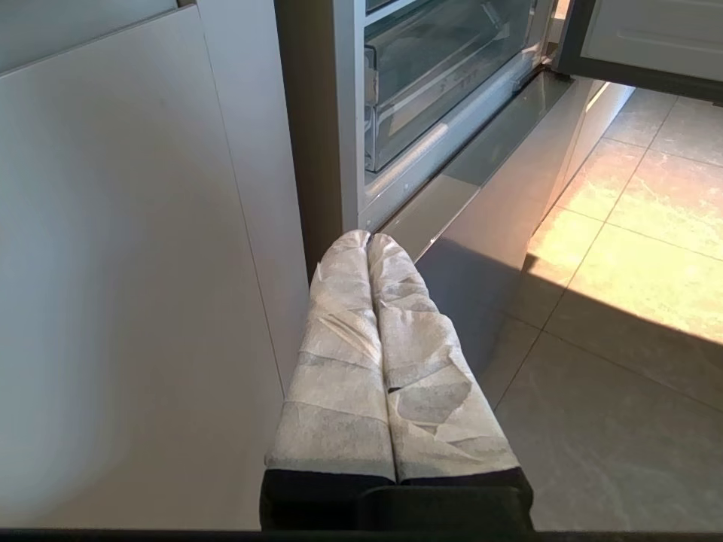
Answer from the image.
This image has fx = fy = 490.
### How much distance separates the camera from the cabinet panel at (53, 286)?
About 9.7 in.

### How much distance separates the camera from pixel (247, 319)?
About 16.2 in.

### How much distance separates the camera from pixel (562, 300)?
About 54.0 in.

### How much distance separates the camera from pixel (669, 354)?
About 49.7 in.

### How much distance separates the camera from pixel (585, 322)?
About 52.2 in.

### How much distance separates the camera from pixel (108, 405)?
About 12.2 in.

